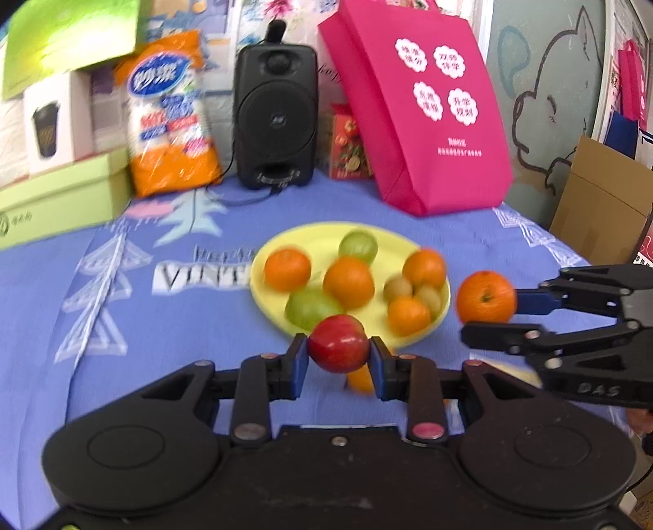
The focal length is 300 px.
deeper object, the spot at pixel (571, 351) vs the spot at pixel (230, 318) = the spot at pixel (230, 318)
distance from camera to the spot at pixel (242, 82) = 36.1 centimeters
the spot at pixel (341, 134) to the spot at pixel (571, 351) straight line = 45.1 centimeters
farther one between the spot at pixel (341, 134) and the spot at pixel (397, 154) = the spot at pixel (341, 134)
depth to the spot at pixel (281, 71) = 37.3 centimeters
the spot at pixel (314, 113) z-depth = 42.1 centimeters
